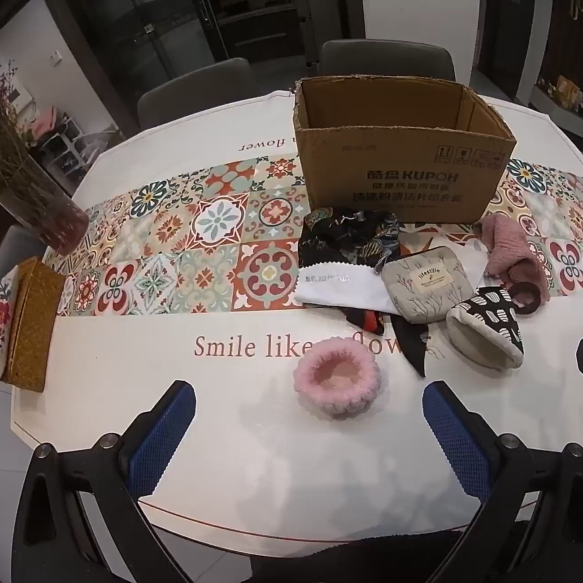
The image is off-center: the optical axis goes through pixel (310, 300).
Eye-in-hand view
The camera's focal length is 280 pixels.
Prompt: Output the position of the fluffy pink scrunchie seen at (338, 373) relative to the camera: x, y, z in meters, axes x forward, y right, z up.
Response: (0.276, 0.030, -0.069)

